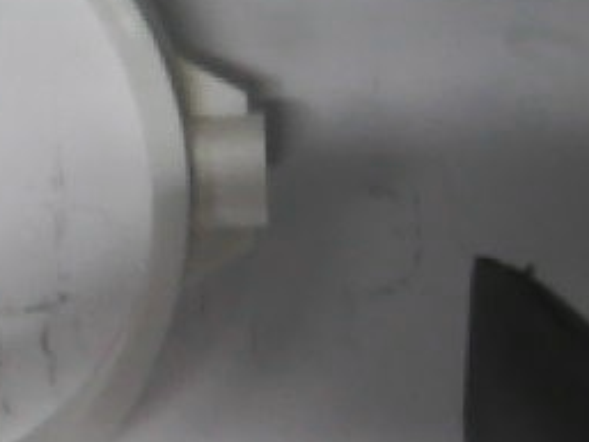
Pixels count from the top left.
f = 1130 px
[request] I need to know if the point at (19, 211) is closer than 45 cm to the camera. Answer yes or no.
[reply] yes
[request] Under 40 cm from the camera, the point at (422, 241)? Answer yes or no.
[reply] yes
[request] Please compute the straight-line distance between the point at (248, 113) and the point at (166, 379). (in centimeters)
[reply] 4.9 cm
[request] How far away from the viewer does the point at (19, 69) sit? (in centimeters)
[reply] 18.4 cm
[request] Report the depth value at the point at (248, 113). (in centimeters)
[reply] 17.9 cm
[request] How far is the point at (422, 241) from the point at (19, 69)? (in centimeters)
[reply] 7.3 cm
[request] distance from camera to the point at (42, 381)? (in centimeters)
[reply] 19.6 cm
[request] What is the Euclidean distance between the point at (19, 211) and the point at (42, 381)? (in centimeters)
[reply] 3.0 cm
